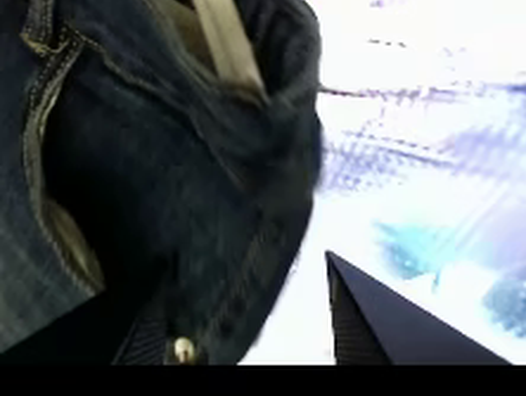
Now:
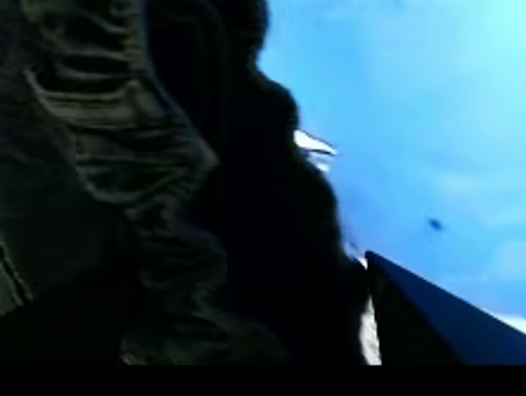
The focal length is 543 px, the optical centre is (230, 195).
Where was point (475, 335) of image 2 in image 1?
on the gripper
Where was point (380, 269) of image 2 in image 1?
on the gripper
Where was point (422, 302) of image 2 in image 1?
on the gripper
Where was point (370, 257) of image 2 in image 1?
on the gripper
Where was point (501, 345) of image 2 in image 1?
on the gripper
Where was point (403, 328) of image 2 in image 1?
on the gripper
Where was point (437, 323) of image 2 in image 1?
on the gripper
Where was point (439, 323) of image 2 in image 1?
on the gripper
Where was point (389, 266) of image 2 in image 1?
on the gripper
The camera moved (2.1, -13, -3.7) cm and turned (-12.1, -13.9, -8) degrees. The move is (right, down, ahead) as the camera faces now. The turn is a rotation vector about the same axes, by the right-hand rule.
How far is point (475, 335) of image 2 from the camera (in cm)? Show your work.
In image 1: it moves with the camera, so can't triangulate
Depth by eye ≈ 11.1 cm
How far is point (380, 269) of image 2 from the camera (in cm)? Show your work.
In image 1: it moves with the camera, so can't triangulate
Depth by eye ≈ 15.1 cm
